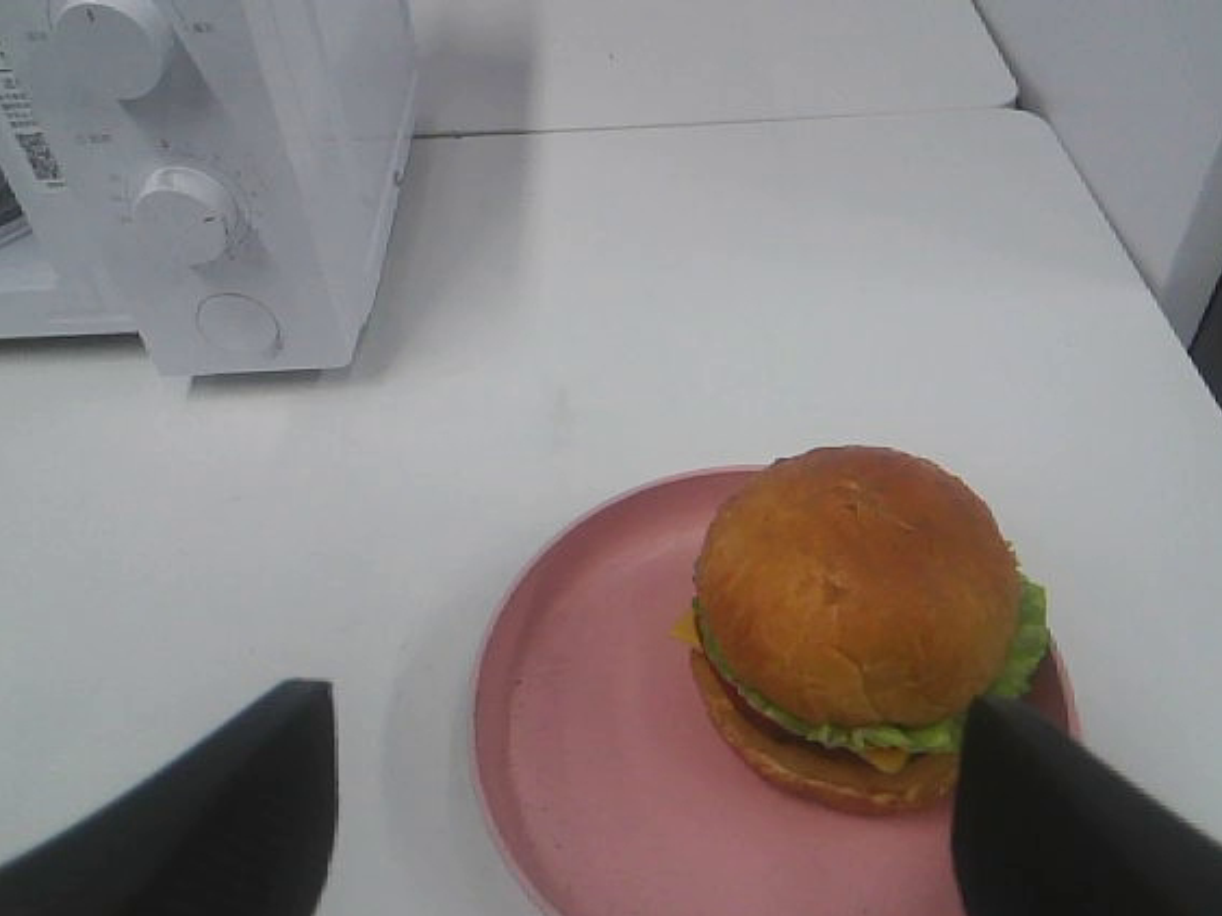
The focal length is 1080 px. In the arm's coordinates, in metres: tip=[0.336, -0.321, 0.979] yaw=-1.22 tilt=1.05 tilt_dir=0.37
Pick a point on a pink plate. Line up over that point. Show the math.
Pink plate: at (728, 891)
Going straight down, the gripper lands: below the picture
Offset right in the picture ≈ 0.020 m
Offset up in the picture ≈ 0.062 m
Picture right, in the arm's axes = (cos(yaw), sin(yaw)) = (cos(-1.22), sin(-1.22)) = (0.344, -0.939)
Picture up, in the arm's axes = (-sin(yaw), cos(yaw)) = (0.939, 0.344)
Move = offset right × picture right + offset up × picture up = 0.020 × (0.344, -0.939) + 0.062 × (0.939, 0.344) = (0.065, 0.003) m
Target = tip + move = (0.336, -0.321) + (0.065, 0.003) = (0.401, -0.318) m
Length of the move = √(0.065² + 0.003²) = 0.065 m
Lined up before the move (within 0.02 m)? 0.065 ≥ 0.02, so no
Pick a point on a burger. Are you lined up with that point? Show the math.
Burger: at (862, 606)
Going straight down, the gripper lands: below the picture
Offset right in the picture ≈ 0.057 m
Offset up in the picture ≈ 0.111 m
Picture right, in the arm's axes = (cos(yaw), sin(yaw)) = (cos(-1.22), sin(-1.22)) = (0.344, -0.939)
Picture up, in the arm's axes = (-sin(yaw), cos(yaw)) = (0.939, 0.344)
Move = offset right × picture right + offset up × picture up = 0.057 × (0.344, -0.939) + 0.111 × (0.939, 0.344) = (0.124, -0.015) m
Target = tip + move = (0.336, -0.321) + (0.124, -0.015) = (0.460, -0.336) m
Length of the move = √(0.124² + (-0.015)²) = 0.125 m
Lined up (within 0.02 m)? 0.125 ≥ 0.02, so no
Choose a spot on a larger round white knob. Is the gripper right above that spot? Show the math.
Larger round white knob: at (116, 44)
Going straight down, the gripper lands: below the picture
Offset right in the picture ≈ -0.189 m
Offset up in the picture ≈ 0.317 m
Picture right, in the arm's axes = (cos(yaw), sin(yaw)) = (cos(-1.22), sin(-1.22)) = (0.344, -0.939)
Picture up, in the arm's axes = (-sin(yaw), cos(yaw)) = (0.939, 0.344)
Move = offset right × picture right + offset up × picture up = -0.189 × (0.344, -0.939) + 0.317 × (0.939, 0.344) = (0.233, 0.287) m
Target = tip + move = (0.336, -0.321) + (0.233, 0.287) = (0.569, -0.034) m
Length of the move = √(0.233² + 0.287²) = 0.370 m
Lined up (within 0.02 m)? 0.370 ≥ 0.02, so no
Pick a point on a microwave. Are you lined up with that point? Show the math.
Microwave: at (183, 163)
Going straight down, the gripper lands: below the picture
Offset right in the picture ≈ -0.188 m
Offset up in the picture ≈ 0.328 m
Picture right, in the arm's axes = (cos(yaw), sin(yaw)) = (cos(-1.22), sin(-1.22)) = (0.344, -0.939)
Picture up, in the arm's axes = (-sin(yaw), cos(yaw)) = (0.939, 0.344)
Move = offset right × picture right + offset up × picture up = -0.188 × (0.344, -0.939) + 0.328 × (0.939, 0.344) = (0.243, 0.289) m
Target = tip + move = (0.336, -0.321) + (0.243, 0.289) = (0.579, -0.032) m
Length of the move = √(0.243² + 0.289²) = 0.378 m
Lined up (within 0.02 m)? 0.378 ≥ 0.02, so no
